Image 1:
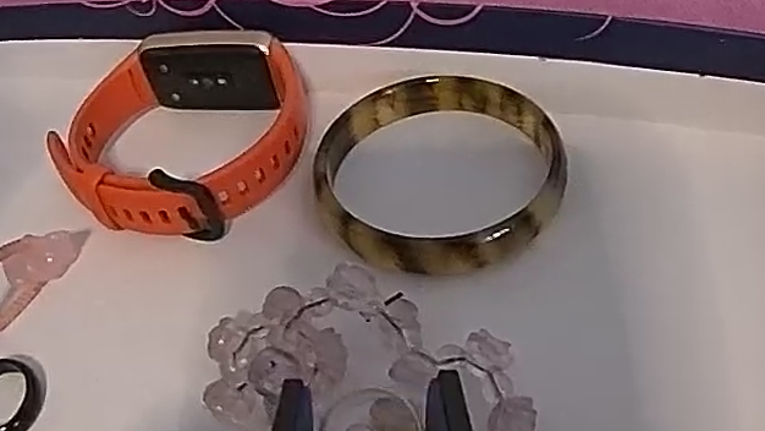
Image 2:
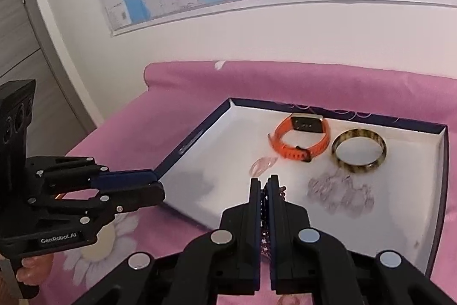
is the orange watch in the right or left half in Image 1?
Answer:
left
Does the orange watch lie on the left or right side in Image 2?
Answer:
right
